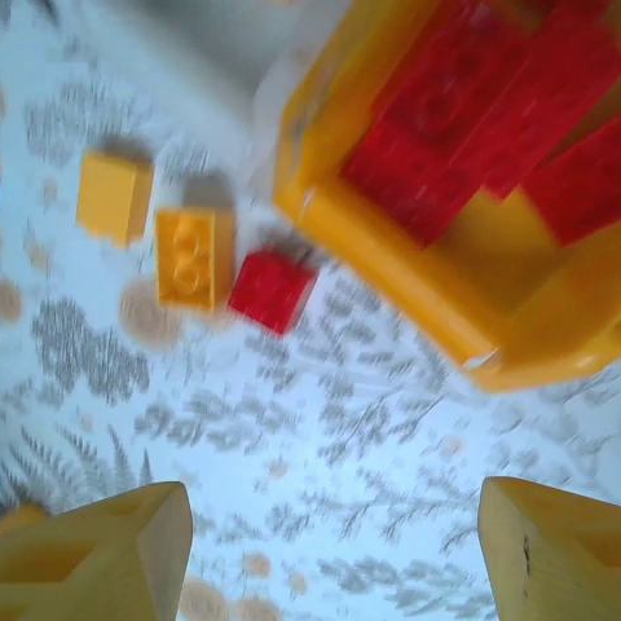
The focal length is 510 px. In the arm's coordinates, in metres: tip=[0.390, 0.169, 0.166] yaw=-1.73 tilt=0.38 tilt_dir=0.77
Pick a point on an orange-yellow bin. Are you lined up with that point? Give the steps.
Orange-yellow bin: pixel (401, 278)
Going straight down, the gripper lands at: (417, 340)
Offset right in the image ≈ -0.006 m
Offset up in the image ≈ 0.025 m
Image right, in the arm's axes = (cos(yaw), sin(yaw)) = (cos(-1.73), sin(-1.73)) = (-0.159, -0.987)
Image up, in the arm's axes = (-sin(yaw), cos(yaw)) = (0.987, -0.159)
Move = offset right · image right + offset up · image up = -0.006 · (-0.159, -0.987) + 0.025 · (0.987, -0.159) = (0.026, 0.002) m
Target = tip + move = (0.390, 0.169) + (0.026, 0.002) = (0.416, 0.171) m
Length of the move = √(0.026² + 0.002²) = 0.026 m
Lined up (within 0.02 m)? 0.026 ≥ 0.02, so no
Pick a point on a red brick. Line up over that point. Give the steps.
Red brick: pixel (273, 289)
Going straight down, the gripper lands at: (417, 340)
Offset right in the image ≈ -0.068 m
Offset up in the image ≈ 0.015 m
Image right, in the arm's axes = (cos(yaw), sin(yaw)) = (cos(-1.73), sin(-1.73)) = (-0.159, -0.987)
Image up, in the arm's axes = (-sin(yaw), cos(yaw)) = (0.987, -0.159)
Move = offset right · image right + offset up · image up = -0.068 · (-0.159, -0.987) + 0.015 · (0.987, -0.159) = (0.026, 0.065) m
Target = tip + move = (0.390, 0.169) + (0.026, 0.065) = (0.416, 0.234) m
Length of the move = √(0.026² + 0.065²) = 0.070 m
Already lined up (within 0.02 m)? 0.070 ≥ 0.02, so no
